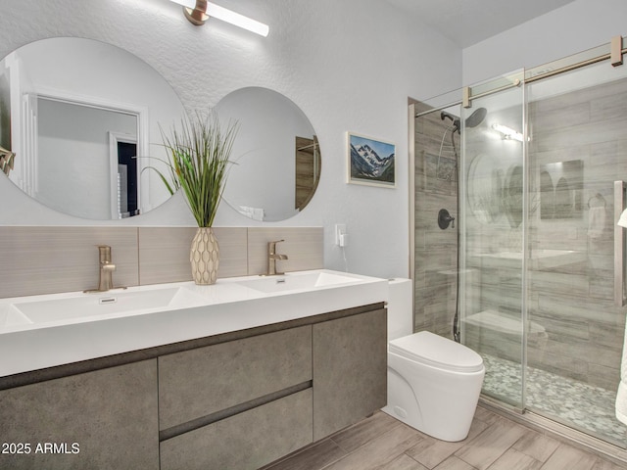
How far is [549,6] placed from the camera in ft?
8.12

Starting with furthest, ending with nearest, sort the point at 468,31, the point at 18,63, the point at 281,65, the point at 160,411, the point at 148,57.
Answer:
1. the point at 468,31
2. the point at 281,65
3. the point at 148,57
4. the point at 18,63
5. the point at 160,411

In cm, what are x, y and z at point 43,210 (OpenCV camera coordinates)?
(-98, -9, 123)

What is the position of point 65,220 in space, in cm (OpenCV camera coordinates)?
(-93, -5, 127)

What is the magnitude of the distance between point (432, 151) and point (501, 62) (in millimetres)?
1105

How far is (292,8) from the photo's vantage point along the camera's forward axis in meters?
1.89

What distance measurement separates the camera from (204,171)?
57.4 inches

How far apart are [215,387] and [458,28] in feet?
10.2

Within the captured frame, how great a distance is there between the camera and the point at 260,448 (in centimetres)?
117

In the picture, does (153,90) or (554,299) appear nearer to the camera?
(153,90)

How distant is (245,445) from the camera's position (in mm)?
1140

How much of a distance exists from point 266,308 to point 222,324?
160 mm

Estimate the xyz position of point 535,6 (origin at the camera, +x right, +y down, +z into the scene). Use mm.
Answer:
(1616, -1666, 2465)

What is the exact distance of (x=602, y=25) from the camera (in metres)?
2.31

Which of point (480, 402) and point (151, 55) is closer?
point (151, 55)

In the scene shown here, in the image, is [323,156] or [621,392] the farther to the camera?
[323,156]

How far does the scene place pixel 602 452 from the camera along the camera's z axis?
161 cm

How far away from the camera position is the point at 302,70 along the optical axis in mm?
1936

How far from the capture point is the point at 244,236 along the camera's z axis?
169 centimetres

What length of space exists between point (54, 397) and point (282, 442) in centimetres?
75

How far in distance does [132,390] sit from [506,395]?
2050 mm

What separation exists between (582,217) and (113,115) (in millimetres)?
2559

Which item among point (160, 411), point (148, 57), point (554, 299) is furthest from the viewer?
point (554, 299)
